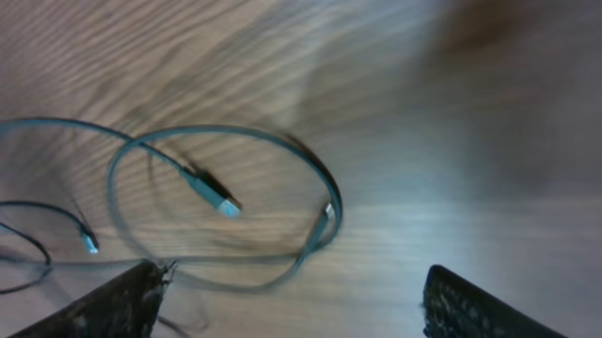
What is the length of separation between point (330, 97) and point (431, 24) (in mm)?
54

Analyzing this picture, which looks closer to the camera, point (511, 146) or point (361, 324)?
point (511, 146)

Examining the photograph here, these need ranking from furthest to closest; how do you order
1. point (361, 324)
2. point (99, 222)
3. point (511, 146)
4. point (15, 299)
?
point (15, 299) > point (99, 222) > point (361, 324) > point (511, 146)

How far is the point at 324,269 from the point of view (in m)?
0.22

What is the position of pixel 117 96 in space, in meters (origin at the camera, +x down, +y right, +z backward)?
(-0.050, -0.126, -0.211)

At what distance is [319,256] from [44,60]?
24.5cm

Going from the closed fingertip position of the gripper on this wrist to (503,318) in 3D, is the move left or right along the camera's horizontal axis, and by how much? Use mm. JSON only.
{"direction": "right", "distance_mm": 42}

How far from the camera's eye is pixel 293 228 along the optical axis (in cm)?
20.9

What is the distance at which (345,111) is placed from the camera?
154 mm

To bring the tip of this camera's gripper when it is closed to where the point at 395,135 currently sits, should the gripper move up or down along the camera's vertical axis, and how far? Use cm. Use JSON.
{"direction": "up", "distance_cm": 5.1}

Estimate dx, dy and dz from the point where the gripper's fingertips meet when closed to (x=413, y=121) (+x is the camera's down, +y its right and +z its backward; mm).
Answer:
(-57, 54, -49)

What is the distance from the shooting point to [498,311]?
0.213ft

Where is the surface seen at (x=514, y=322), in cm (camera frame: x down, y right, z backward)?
(3.1, 4.4, -6.1)

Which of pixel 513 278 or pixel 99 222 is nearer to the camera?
pixel 513 278

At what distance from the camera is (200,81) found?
0.18m

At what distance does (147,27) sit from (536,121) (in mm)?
201

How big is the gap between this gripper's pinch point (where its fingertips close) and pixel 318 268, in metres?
0.13

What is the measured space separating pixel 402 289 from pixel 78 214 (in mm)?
326

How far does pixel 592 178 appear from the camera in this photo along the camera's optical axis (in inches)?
5.03

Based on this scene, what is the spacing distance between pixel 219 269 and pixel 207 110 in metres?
0.15

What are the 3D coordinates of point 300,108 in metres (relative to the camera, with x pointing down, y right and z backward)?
(-0.031, 0.001, -0.163)

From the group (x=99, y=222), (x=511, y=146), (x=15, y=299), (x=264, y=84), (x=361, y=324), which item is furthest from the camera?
(x=15, y=299)

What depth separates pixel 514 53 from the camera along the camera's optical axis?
0.12 m

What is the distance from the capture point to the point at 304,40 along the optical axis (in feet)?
0.47

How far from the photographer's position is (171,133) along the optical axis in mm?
209

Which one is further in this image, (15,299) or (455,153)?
(15,299)

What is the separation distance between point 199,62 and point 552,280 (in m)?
0.22
